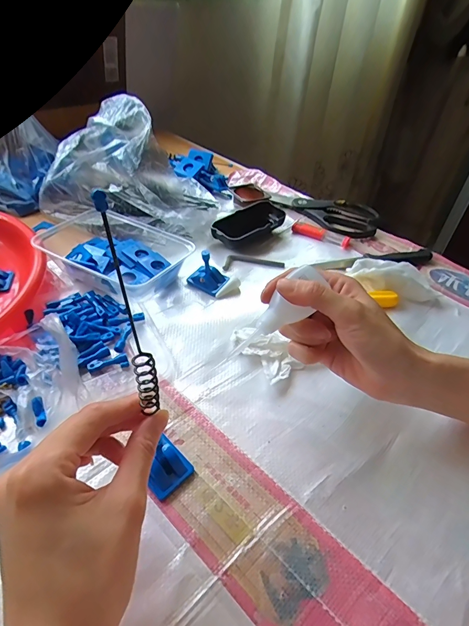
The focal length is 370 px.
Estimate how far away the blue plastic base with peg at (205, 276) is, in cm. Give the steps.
Edges: (208, 251), (189, 285)
Actual size ~ 4.6 cm
Size in the image = sqrt((208 - 189)**2 + (285 - 251)**2) = 39 px
Depth = focal length * actual size / size in the image = 370 * 4.6 / 39 = 43.6 cm
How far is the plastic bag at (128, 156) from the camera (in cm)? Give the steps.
Edges: (39, 203), (218, 203)
Actual size ~ 24.7 cm
Size in the image = 218 - 39 = 179 px
Depth = focal length * actual size / size in the image = 370 * 24.7 / 179 = 51.1 cm
